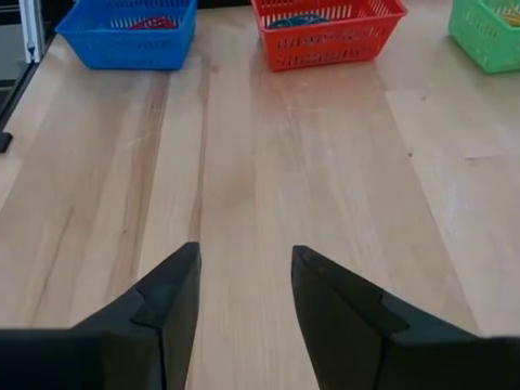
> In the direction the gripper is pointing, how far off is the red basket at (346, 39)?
Approx. 315 millimeters.
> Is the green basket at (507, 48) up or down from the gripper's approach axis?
Move up.
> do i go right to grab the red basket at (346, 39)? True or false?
True
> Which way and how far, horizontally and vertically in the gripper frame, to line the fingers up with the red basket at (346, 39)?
The gripper should go 129 millimeters right and 82 millimeters up.
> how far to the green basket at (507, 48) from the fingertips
Estimated at 399 millimeters.
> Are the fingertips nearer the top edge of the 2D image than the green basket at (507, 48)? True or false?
False.
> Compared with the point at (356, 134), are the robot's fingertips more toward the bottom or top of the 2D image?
The robot's fingertips are nearer the bottom of the 2D image than the point at (356, 134).
